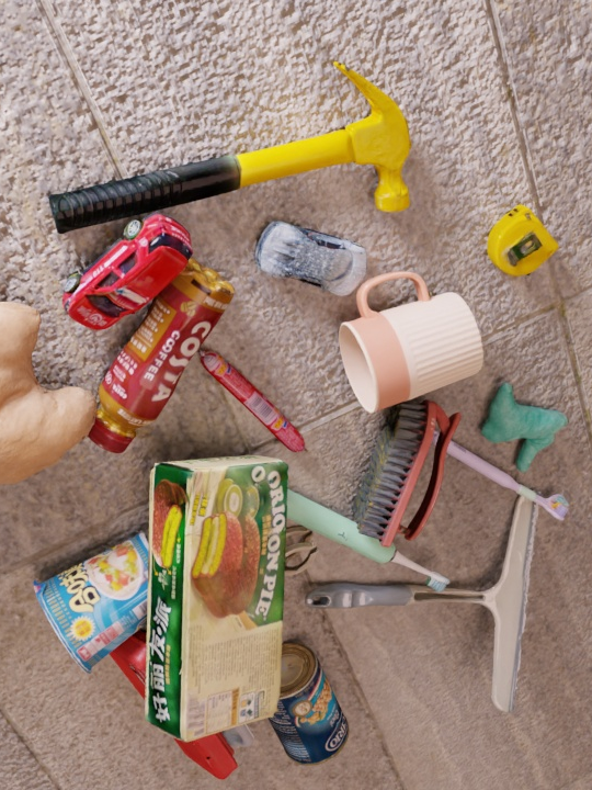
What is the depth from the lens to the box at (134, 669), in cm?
100.8
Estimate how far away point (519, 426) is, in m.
0.993
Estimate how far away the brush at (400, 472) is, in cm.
97.1
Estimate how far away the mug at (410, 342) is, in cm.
89.8
